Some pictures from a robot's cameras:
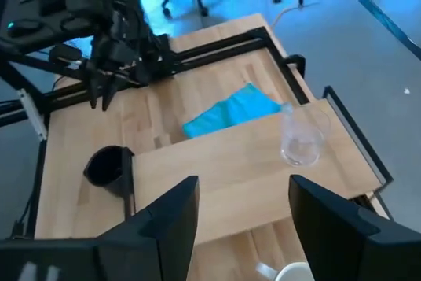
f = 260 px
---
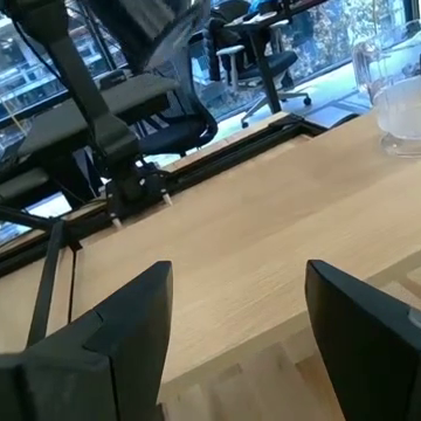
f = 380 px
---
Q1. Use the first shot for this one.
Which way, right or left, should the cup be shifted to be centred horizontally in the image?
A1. left

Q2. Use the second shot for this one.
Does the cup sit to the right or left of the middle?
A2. right

